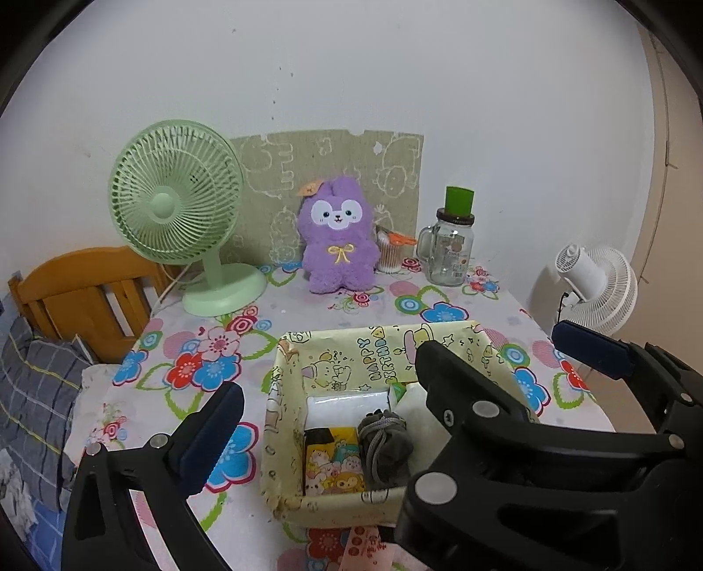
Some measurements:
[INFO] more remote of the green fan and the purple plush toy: The purple plush toy
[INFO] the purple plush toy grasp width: 12cm
